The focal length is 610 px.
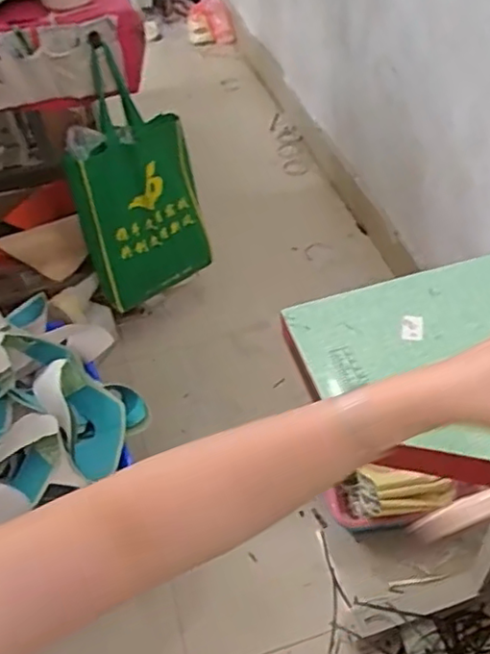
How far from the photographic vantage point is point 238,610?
116.1 centimetres

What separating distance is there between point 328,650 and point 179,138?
1.100 metres

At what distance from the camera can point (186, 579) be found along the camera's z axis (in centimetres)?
121.6

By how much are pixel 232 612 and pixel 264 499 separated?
0.917 m

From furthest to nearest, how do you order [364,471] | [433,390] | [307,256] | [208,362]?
[307,256]
[208,362]
[364,471]
[433,390]

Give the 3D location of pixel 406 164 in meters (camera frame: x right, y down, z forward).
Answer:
(0.442, -0.436, 1.658)

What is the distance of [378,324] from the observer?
0.600 meters

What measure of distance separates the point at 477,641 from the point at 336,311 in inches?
31.08

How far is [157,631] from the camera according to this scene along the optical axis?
1.166 metres

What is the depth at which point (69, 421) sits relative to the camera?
1.205m

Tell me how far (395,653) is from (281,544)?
0.305 metres

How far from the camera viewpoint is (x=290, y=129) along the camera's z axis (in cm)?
243.4

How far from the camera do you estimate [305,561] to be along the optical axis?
119.7cm

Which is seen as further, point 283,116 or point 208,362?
point 283,116

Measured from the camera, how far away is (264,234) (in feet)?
6.769

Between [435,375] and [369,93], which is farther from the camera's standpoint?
[369,93]

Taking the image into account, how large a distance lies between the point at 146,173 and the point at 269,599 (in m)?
0.951

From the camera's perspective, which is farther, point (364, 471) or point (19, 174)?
point (19, 174)

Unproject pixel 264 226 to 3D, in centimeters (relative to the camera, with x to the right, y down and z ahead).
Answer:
(7.2, -33.6, 209.9)

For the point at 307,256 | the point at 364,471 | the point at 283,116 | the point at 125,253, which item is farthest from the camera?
the point at 283,116

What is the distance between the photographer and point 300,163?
7.500 ft

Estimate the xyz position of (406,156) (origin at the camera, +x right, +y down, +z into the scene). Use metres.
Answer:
(0.440, -0.458, 1.652)

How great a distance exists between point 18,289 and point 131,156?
0.511 m
